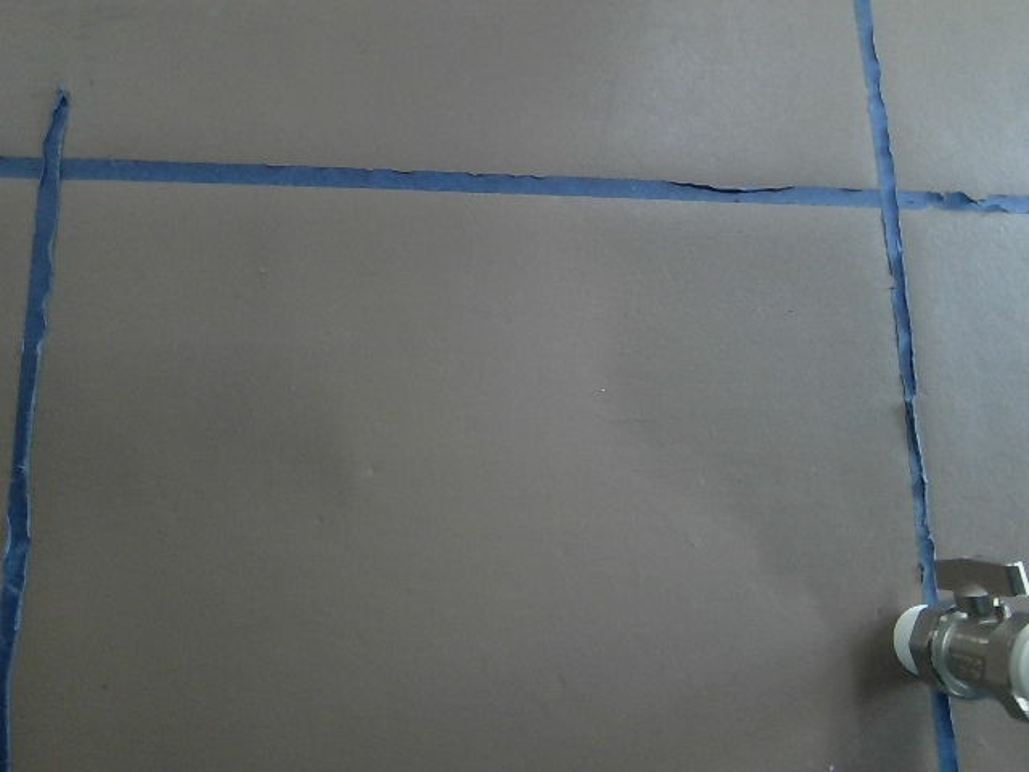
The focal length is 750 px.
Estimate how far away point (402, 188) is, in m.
0.349
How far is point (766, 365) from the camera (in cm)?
35.7
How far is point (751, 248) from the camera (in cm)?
36.7
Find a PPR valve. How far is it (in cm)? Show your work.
Pixel: (967, 647)
Endpoints: (961, 558), (961, 697)
Span in pixels = 697 - 558 = 139 px
Real span: about 5.6 cm
Depth = focal length * real span / span in pixels = 750 * 5.6 / 139 = 30.2 cm
